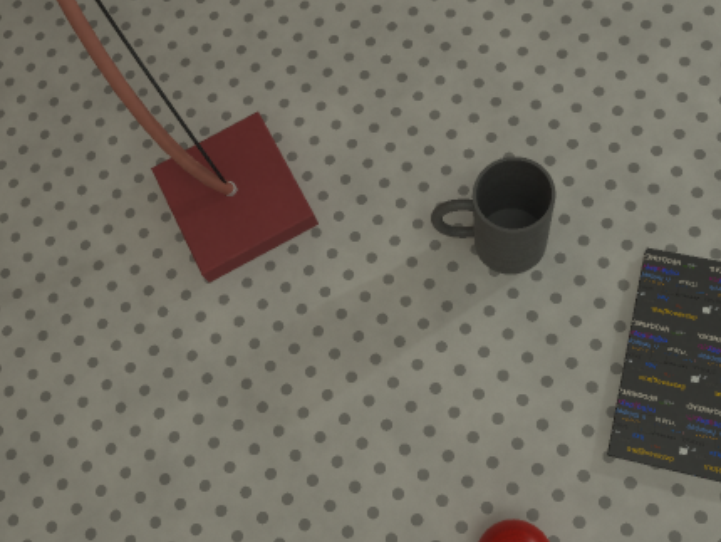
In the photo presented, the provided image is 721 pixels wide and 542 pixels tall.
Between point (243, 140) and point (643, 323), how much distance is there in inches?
16.03

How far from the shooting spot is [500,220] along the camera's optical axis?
0.783 metres

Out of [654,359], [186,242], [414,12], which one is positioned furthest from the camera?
[414,12]

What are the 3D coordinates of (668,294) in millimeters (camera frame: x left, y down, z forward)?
(-268, 20, 733)

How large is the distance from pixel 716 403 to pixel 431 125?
1.196ft

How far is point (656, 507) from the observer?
68.7cm

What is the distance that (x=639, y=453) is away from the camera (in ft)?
2.275

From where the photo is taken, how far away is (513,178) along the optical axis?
72.4cm

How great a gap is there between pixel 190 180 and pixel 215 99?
106 mm

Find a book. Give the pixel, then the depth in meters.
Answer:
(705, 370), 0.708 meters

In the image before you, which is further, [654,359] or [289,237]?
[289,237]

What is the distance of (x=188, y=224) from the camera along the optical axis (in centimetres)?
80.2

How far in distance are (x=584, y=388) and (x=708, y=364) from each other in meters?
0.104

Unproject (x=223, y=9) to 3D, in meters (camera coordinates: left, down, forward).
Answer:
(0.145, -0.276, 0.908)

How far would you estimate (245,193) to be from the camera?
0.804 metres

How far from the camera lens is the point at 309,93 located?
86.1cm

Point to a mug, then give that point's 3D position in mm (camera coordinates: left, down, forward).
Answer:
(507, 205), at (-135, -60, 779)

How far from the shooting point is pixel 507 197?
29.95 inches
